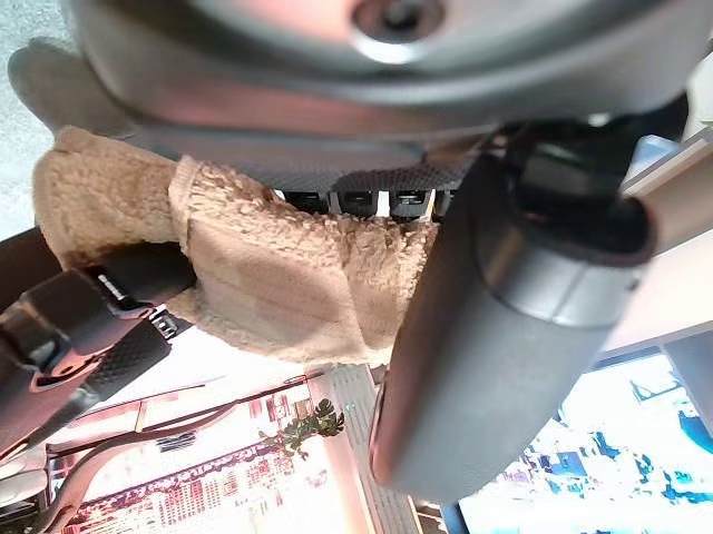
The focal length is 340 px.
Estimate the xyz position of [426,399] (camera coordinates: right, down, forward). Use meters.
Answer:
(0.011, 0.026, 0.077)

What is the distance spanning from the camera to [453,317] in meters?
0.06

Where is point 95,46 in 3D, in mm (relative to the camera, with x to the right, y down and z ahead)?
(-38, -32, 45)

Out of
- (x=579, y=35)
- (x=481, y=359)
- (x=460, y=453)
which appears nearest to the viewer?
(x=579, y=35)

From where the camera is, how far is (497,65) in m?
0.04

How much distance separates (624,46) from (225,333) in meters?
0.13

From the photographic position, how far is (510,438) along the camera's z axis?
0.08 meters

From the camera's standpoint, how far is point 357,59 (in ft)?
0.14

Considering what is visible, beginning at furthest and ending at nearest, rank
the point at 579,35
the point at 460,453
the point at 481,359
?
the point at 460,453, the point at 481,359, the point at 579,35

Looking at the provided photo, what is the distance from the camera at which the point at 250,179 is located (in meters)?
0.08

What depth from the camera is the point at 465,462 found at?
0.09m

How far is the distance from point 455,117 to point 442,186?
3.0cm

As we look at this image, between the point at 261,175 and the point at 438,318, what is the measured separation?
0.177 ft

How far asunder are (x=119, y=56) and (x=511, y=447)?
10.5 centimetres

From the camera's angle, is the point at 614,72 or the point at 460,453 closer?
the point at 614,72

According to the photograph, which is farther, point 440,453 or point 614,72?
point 440,453

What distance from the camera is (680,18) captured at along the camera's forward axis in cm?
3.7

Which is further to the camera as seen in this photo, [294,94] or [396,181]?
[396,181]

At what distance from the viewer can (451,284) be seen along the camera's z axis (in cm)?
6.1

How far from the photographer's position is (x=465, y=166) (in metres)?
0.06

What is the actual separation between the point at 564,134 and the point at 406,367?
0.181ft

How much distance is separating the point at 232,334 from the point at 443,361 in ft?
0.28

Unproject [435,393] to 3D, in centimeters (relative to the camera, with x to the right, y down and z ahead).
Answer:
(1.3, 2.4, 7.4)
